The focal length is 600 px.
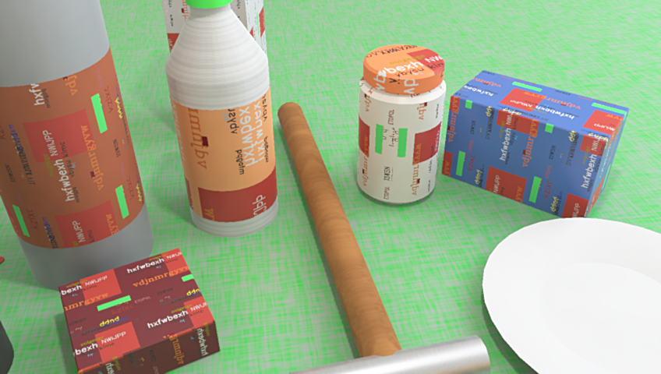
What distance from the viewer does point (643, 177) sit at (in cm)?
52.3

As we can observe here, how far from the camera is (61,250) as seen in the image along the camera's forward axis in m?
0.393

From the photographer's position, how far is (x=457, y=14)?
0.853 metres

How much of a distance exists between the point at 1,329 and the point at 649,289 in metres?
0.413

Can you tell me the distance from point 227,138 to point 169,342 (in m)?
0.140

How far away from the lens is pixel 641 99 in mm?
640

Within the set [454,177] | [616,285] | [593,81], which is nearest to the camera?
[616,285]

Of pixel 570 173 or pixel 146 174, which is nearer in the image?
pixel 570 173

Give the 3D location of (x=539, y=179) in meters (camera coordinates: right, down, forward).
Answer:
(0.163, -0.006, 0.473)

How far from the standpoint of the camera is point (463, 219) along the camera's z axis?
47.7 centimetres

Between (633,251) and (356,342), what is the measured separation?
0.217 meters

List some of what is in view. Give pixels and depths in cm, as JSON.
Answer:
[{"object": "box", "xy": [139, 318], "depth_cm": 35.7}, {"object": "jar", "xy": [400, 122], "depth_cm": 44.3}]

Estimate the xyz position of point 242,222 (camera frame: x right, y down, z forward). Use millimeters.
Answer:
(-66, 27, 455)

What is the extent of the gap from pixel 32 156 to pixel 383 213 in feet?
0.839

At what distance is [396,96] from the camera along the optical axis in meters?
0.436

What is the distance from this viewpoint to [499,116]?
467mm

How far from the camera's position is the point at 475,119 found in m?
0.481

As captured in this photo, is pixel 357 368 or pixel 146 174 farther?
pixel 146 174
